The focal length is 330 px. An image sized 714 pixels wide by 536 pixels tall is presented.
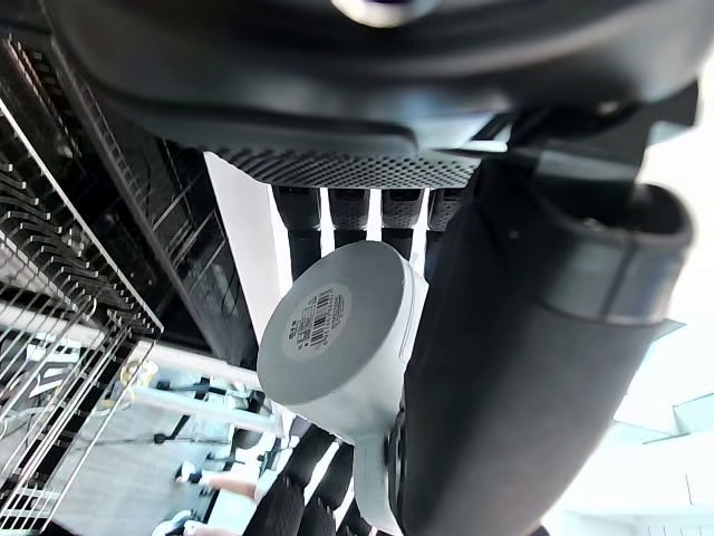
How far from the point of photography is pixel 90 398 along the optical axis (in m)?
0.542

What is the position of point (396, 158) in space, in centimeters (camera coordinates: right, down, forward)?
(0.6, -3.0, 8.0)

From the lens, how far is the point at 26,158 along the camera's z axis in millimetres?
312

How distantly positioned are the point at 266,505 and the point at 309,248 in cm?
10.7

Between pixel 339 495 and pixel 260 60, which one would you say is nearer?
pixel 260 60

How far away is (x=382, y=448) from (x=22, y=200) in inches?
18.68

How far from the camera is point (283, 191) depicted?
11.9 centimetres

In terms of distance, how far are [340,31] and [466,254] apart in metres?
0.031

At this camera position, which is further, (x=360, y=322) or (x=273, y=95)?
(x=360, y=322)

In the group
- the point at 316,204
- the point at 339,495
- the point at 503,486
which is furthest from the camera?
the point at 339,495

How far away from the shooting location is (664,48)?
3.7cm

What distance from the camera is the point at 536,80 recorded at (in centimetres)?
4.0

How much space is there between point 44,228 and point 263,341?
439 millimetres

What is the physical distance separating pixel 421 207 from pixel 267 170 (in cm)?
5.8

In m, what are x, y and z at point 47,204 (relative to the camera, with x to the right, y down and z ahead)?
(-0.358, -0.087, 0.358)

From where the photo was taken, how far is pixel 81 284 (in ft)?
1.555

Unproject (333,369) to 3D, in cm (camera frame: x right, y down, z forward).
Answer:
(-1.3, 2.6, 10.2)

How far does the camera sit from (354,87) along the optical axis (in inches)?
1.61

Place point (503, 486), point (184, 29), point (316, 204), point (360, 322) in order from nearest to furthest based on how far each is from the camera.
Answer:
point (184, 29) < point (503, 486) < point (360, 322) < point (316, 204)

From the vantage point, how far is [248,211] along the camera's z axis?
236 millimetres

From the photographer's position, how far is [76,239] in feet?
1.329

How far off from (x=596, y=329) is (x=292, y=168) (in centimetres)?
7.6

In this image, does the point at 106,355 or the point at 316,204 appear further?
the point at 106,355
